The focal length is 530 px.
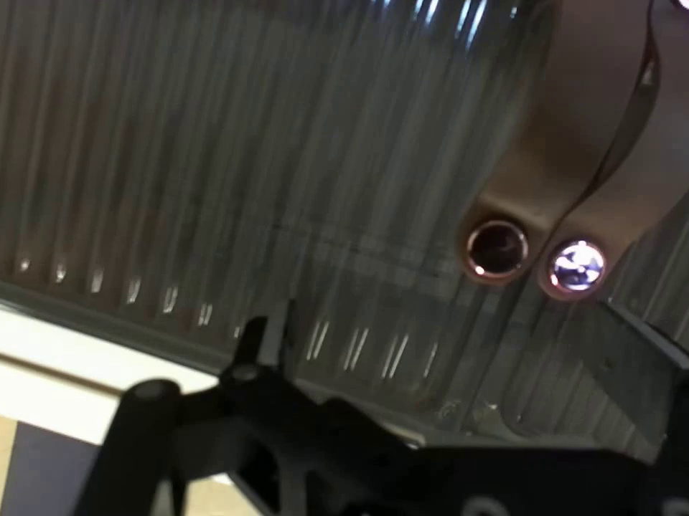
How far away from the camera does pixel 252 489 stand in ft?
0.37

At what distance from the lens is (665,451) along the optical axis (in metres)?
0.09

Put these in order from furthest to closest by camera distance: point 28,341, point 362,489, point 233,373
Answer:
point 28,341 → point 233,373 → point 362,489

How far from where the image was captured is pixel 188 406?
0.11 m

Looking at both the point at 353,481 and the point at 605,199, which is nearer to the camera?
the point at 353,481

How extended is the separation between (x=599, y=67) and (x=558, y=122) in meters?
0.02

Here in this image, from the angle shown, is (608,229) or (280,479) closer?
(280,479)

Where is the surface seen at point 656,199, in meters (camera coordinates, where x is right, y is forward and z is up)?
(0.085, 0.145, 0.016)

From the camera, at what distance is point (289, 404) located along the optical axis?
0.340 ft

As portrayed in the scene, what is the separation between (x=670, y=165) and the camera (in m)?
0.14

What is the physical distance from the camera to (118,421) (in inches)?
3.90

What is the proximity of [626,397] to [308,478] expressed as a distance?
9.3 cm

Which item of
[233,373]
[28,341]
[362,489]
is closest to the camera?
[362,489]

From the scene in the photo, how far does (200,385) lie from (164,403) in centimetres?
7.7

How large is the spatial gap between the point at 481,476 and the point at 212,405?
0.06 meters

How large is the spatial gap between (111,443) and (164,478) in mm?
13

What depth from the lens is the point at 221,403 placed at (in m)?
0.11

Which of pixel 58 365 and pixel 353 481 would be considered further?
pixel 58 365

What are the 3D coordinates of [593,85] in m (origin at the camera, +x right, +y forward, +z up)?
(0.066, 0.140, 0.046)

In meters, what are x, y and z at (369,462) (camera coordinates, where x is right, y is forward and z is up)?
(0.004, 0.084, -0.033)

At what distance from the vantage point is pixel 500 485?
8.5cm

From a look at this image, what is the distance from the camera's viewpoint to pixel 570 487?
0.09 m
